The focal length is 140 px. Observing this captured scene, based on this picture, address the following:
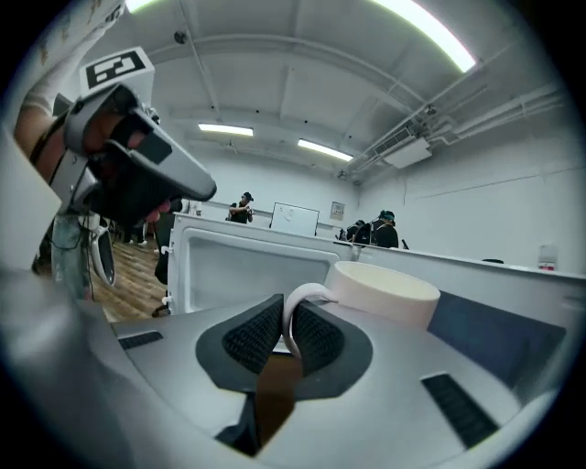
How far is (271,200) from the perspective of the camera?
3.943 m

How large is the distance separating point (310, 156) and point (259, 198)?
1.903 metres

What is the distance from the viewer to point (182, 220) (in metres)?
0.213

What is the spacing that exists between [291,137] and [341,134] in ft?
3.917

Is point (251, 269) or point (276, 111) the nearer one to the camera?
point (251, 269)

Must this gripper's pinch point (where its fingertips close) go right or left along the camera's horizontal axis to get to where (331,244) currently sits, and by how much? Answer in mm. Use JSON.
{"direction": "right", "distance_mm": 75}

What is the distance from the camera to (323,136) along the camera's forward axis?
2763 mm

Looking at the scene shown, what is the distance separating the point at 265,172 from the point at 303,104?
2.131 m

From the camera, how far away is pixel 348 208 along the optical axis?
426.3 centimetres

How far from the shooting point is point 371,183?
3779 millimetres

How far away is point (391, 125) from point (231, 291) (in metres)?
3.558

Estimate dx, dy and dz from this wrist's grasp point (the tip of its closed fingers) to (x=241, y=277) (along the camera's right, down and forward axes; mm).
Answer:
(-83, 28, 124)

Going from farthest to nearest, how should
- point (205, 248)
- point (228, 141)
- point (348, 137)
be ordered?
point (228, 141) > point (348, 137) > point (205, 248)

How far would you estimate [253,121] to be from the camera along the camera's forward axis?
8.306 ft

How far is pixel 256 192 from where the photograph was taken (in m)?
3.875

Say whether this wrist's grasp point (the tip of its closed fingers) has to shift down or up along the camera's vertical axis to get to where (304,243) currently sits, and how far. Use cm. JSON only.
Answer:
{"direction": "up", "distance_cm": 3.3}

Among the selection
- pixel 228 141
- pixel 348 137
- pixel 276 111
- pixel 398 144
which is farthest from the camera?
pixel 228 141

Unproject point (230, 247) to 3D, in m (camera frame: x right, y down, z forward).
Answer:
(-0.106, 0.028, 0.224)

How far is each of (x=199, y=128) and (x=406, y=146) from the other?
4.846 m

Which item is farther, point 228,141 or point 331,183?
point 331,183

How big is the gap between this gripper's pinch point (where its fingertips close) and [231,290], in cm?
17.0

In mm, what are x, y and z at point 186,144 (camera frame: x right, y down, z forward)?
(-3279, -2698, 3237)

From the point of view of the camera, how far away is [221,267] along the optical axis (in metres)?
0.226

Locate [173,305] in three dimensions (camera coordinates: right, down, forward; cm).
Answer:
(-23.4, 14.6, 20.3)

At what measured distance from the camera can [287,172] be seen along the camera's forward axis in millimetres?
3962

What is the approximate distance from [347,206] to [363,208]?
528 millimetres

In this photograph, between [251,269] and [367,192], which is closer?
[251,269]
